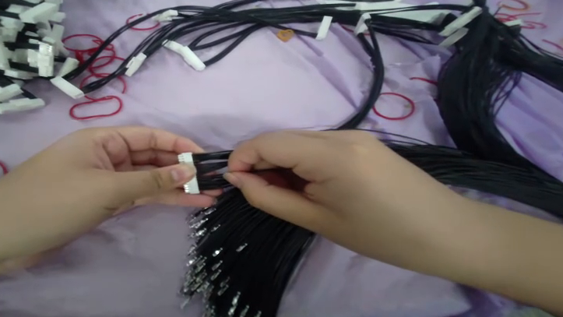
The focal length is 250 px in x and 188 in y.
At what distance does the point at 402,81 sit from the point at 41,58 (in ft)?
1.024

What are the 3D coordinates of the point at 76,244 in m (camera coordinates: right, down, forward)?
(-0.115, 0.069, 0.122)

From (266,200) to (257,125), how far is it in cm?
8.8

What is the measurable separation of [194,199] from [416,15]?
1.115 feet

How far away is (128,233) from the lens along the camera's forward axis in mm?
136

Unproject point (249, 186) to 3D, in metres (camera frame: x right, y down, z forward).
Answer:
(-0.017, 0.020, 0.139)

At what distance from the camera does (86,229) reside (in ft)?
0.292

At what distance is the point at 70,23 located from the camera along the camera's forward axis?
0.179 meters

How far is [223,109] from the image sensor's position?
193 millimetres

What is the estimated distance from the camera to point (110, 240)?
0.428ft

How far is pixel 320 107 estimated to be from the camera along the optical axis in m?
0.227

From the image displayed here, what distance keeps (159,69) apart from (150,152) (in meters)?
0.117

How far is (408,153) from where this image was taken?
22.0cm

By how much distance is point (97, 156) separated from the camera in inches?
4.03

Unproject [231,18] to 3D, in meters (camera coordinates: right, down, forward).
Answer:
(-0.048, -0.203, 0.244)

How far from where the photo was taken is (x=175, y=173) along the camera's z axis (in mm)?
130

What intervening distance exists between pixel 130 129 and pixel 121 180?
43 millimetres
